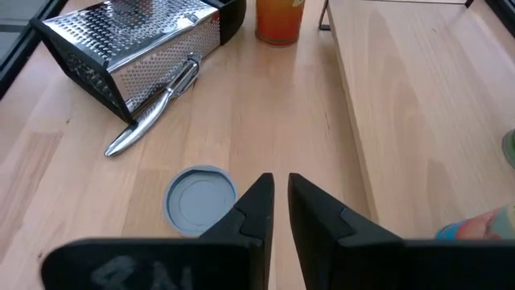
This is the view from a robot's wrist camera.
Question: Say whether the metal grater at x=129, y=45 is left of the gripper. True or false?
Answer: True.

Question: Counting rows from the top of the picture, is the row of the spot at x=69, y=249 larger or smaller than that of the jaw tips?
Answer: Larger.

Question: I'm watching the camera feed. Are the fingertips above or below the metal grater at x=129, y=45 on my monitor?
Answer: Below.

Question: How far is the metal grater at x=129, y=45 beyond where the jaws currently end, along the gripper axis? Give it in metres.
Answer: Approximately 0.193 metres.

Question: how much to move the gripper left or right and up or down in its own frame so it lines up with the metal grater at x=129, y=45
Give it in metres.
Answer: 0.142 metres left; 0.058 metres up.

